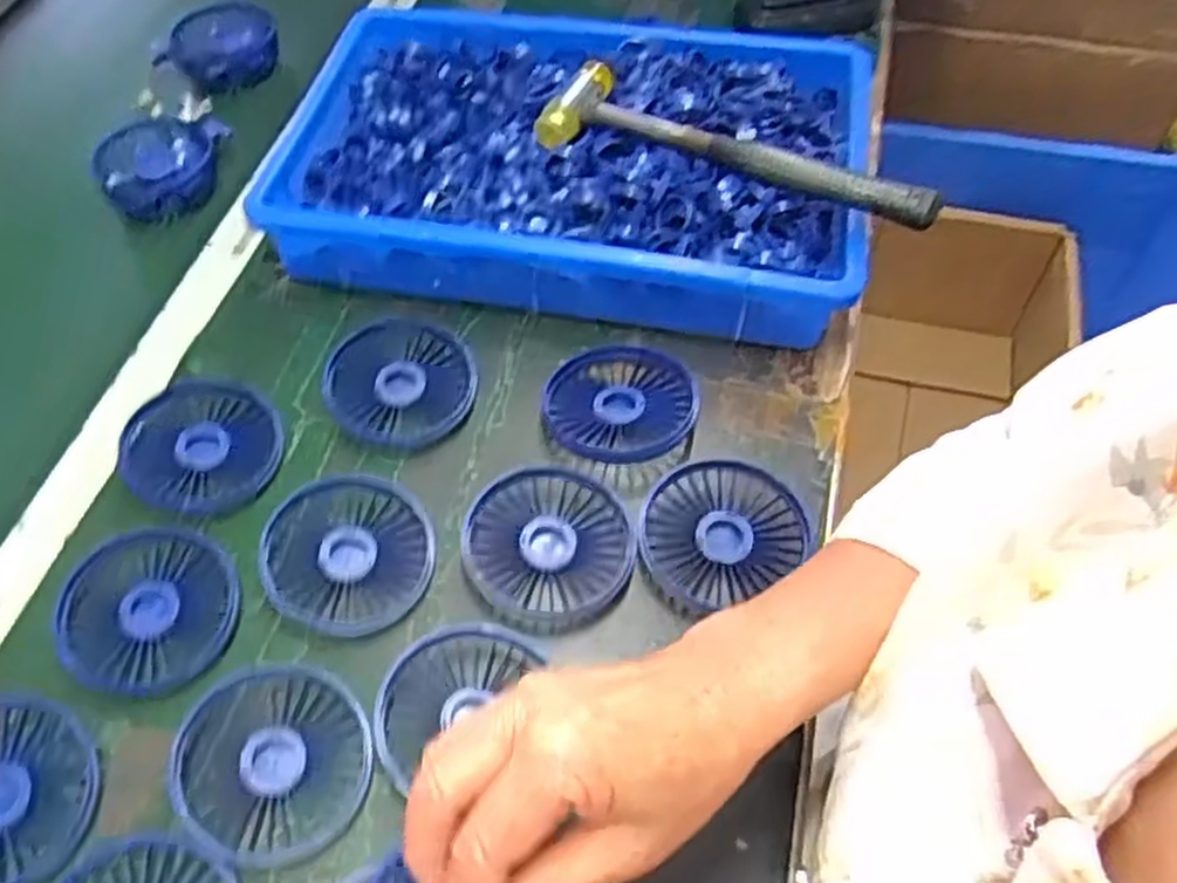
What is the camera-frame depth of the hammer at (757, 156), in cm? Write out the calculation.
Edge pixels: (538, 115), (941, 205)
Actual size across the view: about 24.4 cm
Size in the image = sqrt((941 - 538)^2 + (205 - 115)^2) = 413 px
Focal length: about 920 px
Distance from the camera = focal length * actual size / size in the image = 920 * 24.4 / 413 = 54.4 cm
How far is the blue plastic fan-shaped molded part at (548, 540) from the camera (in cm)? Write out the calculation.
Edge pixels: (461, 550), (636, 550)
Actual size across the view: about 9.2 cm
Size in the image = 636 - 461 = 175 px
Distance from the camera = focal length * actual size / size in the image = 920 * 9.2 / 175 = 48.4 cm
